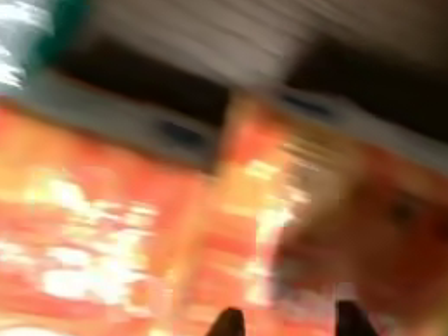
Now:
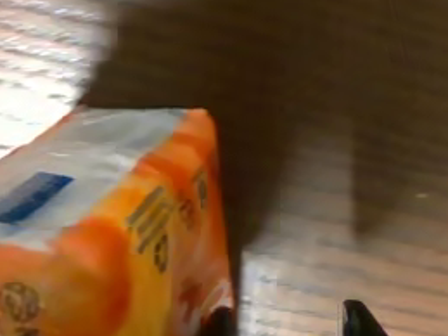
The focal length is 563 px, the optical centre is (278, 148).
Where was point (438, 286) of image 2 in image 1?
out of view
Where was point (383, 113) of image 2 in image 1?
out of view
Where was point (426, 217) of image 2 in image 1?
out of view
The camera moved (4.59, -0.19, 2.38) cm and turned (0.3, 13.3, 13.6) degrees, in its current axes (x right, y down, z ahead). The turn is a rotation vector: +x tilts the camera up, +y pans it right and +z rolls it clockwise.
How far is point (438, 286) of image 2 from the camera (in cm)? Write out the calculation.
Match in image 1: out of view, so can't triangulate
Depth ≈ 11.6 cm
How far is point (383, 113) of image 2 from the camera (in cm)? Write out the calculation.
Match in image 1: out of view, so can't triangulate
Depth ≈ 10.2 cm
